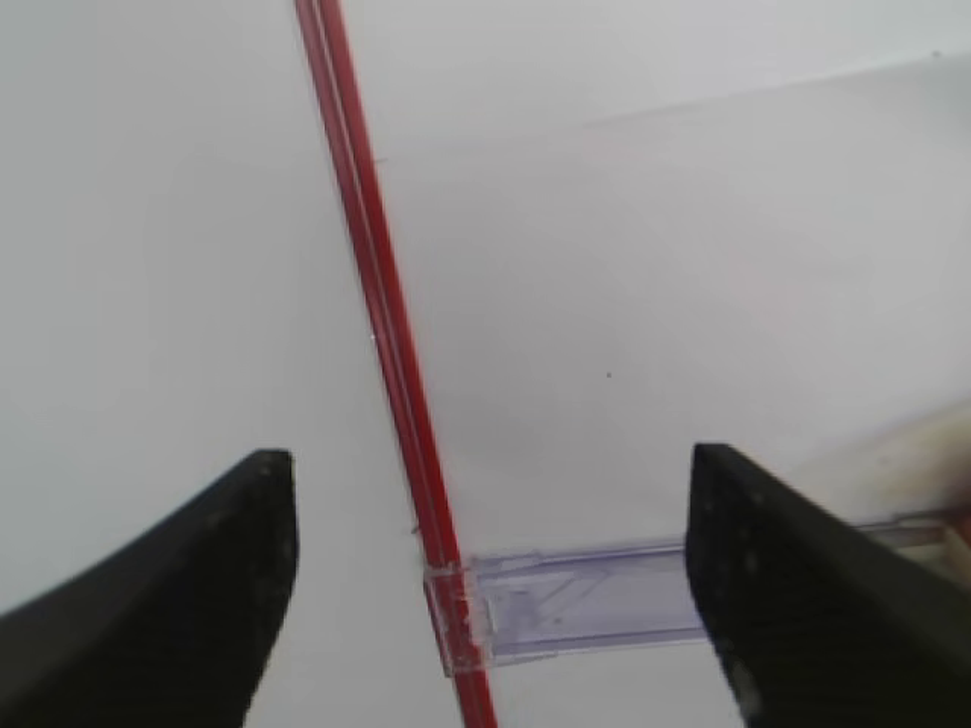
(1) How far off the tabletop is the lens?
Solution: 19.3cm
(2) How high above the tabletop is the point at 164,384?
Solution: 0.0cm
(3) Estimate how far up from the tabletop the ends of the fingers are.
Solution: 9.1cm
